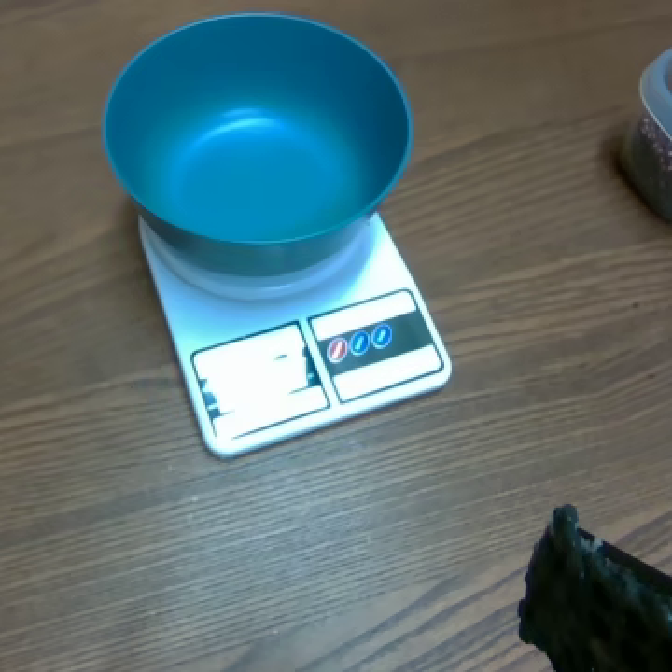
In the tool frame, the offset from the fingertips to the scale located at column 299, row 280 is 1 inch right, 2 inches down and 10 inches forward.
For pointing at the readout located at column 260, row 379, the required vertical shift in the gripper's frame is down.
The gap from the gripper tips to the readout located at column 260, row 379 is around 10 inches.
